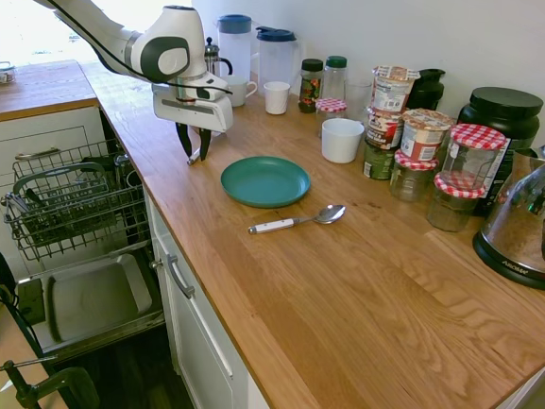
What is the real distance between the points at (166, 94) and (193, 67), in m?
0.114
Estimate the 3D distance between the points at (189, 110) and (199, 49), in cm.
13.9
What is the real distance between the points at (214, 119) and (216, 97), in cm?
5.6
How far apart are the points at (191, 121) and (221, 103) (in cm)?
9.8
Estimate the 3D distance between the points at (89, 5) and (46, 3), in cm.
14.0
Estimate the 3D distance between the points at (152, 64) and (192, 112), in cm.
18.0
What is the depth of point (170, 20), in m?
0.685
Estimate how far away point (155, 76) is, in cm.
67.9
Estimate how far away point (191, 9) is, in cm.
70.1
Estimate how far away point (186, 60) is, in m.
0.710
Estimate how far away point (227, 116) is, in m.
0.797
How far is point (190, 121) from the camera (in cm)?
84.2
